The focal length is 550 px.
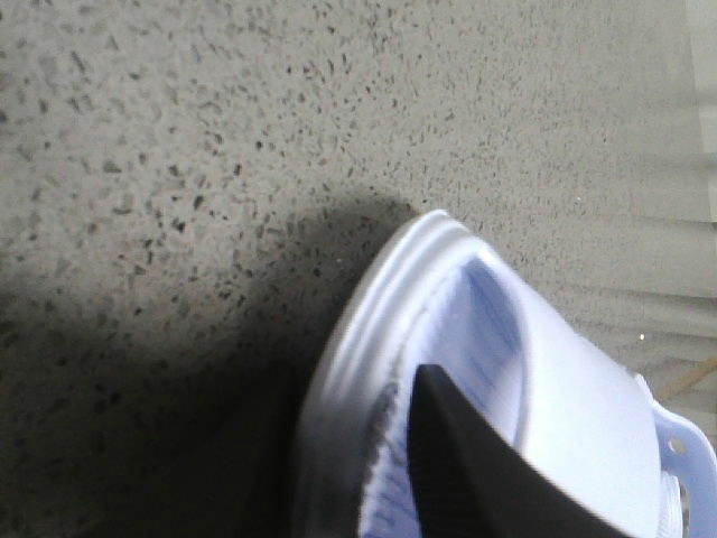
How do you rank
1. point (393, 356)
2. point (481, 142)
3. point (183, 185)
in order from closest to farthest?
point (183, 185) → point (393, 356) → point (481, 142)

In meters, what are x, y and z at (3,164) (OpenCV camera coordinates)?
(-0.054, -0.013, 0.085)

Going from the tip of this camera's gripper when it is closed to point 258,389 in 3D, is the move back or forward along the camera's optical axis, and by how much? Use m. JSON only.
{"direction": "back", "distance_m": 0.019}

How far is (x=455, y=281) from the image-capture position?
156 millimetres

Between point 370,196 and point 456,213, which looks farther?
point 456,213

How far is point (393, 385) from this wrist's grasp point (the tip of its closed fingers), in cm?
1.9

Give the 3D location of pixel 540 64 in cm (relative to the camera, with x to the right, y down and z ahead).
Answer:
(8.0, -8.1, 24.6)

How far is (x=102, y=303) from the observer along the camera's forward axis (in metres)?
0.10

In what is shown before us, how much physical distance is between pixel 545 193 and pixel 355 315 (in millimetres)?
161

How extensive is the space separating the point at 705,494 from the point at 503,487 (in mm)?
215

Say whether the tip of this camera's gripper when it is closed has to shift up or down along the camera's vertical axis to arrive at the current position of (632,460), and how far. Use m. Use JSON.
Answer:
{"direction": "down", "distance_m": 0.030}

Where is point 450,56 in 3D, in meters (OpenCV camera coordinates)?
(0.031, -0.064, 0.185)

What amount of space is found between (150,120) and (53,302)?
3.6 centimetres

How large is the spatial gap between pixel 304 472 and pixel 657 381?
1.550ft

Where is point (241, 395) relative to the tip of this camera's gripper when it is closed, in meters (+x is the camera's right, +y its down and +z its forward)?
(-0.026, 0.000, 0.007)

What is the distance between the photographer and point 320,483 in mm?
116

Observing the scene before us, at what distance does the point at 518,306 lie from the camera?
16.0cm

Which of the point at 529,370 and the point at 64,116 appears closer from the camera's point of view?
the point at 64,116

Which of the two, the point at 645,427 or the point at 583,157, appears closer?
the point at 645,427

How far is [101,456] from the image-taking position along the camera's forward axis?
0.10 metres

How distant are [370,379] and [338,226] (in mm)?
41

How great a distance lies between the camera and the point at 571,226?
11.53 inches

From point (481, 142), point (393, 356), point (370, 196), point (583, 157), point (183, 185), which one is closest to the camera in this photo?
point (183, 185)

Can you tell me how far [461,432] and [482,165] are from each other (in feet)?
0.46

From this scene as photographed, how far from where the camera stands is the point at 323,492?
4.56 inches

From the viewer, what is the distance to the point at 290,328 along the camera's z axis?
5.29 inches

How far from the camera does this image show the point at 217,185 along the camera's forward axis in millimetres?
115
